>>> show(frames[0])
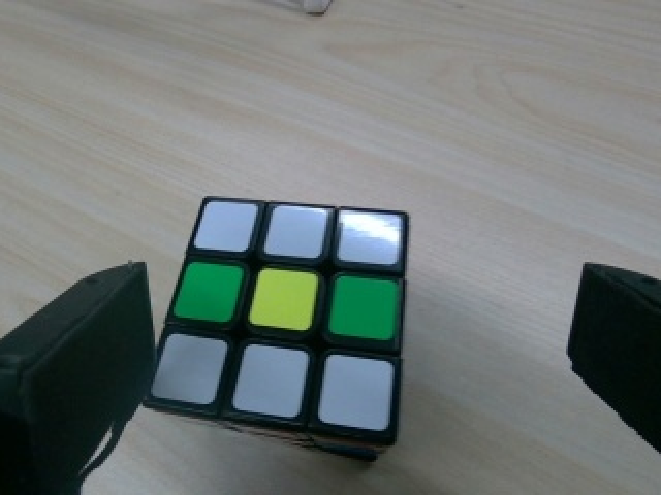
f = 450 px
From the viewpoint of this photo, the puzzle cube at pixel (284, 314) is 0.107 meters away.
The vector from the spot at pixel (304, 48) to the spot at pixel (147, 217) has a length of 0.118 meters.
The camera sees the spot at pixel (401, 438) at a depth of 0.142 meters.
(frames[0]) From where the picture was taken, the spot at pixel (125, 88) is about 0.225 meters away.
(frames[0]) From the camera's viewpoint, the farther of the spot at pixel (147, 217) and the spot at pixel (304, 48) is the spot at pixel (304, 48).
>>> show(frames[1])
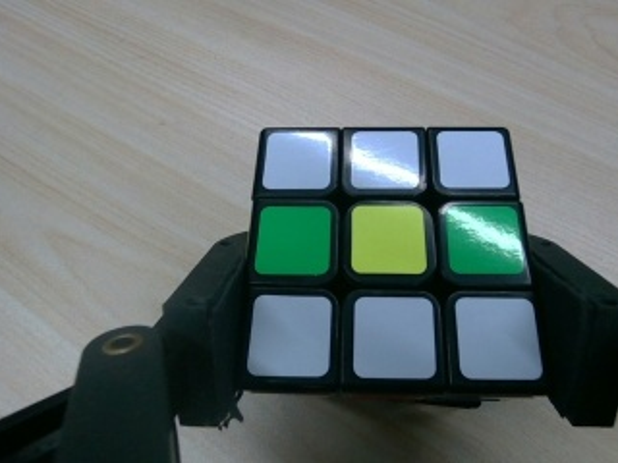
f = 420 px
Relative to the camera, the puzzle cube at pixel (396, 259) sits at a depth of 0.073 meters.
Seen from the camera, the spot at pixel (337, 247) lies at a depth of 0.076 meters.
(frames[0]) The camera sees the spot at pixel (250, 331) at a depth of 0.106 meters.
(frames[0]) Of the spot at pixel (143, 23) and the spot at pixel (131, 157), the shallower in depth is the spot at pixel (131, 157).
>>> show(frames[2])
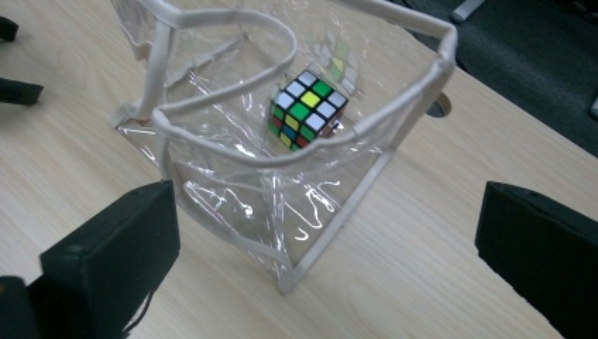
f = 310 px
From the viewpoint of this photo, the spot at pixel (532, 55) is 1.461 meters away.
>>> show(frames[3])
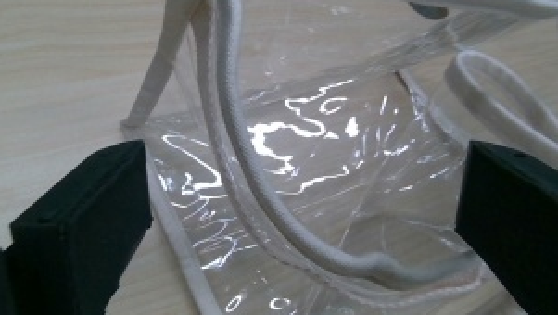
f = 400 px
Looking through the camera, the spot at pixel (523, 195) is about 0.078 meters away.
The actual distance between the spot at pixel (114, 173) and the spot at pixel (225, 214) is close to 0.189 meters.
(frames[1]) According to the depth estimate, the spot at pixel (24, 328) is 0.143 meters from the camera.
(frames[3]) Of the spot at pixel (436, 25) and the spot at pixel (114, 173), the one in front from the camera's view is the spot at pixel (114, 173).
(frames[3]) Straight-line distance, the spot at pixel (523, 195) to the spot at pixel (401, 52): 0.330 meters.
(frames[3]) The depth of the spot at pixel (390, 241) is 0.293 meters.
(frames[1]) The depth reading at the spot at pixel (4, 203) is 0.163 meters.
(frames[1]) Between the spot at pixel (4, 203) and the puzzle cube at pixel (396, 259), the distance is 0.156 meters.
